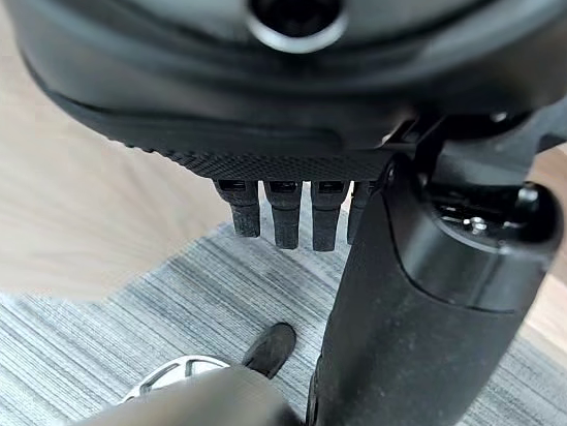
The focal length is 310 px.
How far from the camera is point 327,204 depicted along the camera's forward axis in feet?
0.46

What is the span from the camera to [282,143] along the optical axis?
65mm

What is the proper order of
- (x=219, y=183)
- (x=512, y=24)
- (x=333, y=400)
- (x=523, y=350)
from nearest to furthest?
(x=512, y=24)
(x=333, y=400)
(x=219, y=183)
(x=523, y=350)

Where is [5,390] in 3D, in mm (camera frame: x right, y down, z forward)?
(-488, 313, 575)

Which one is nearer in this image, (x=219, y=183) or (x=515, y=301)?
(x=515, y=301)

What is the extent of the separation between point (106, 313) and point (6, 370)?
0.20 meters

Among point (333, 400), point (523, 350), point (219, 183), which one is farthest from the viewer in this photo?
point (523, 350)

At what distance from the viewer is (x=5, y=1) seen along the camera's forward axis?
1.95 inches

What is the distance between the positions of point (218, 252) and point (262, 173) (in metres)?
0.53

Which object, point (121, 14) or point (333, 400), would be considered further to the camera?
point (333, 400)

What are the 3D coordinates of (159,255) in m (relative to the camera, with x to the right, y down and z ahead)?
(-0.220, 0.078, 0.583)

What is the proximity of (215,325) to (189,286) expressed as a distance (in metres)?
0.09

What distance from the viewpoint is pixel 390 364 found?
60mm

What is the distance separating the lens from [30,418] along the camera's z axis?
56.4 centimetres

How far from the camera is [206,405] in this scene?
0.11 metres

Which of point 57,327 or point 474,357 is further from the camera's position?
point 57,327

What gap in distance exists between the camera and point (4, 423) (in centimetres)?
56.3

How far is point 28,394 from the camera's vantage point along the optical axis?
0.57m

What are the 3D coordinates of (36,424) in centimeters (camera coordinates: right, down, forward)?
(-43.0, 37.0, 56.2)

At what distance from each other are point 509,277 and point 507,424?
71.7cm

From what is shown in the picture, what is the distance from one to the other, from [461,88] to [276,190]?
0.09 meters

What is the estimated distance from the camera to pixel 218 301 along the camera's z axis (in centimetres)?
58.8

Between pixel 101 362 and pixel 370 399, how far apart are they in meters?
0.65
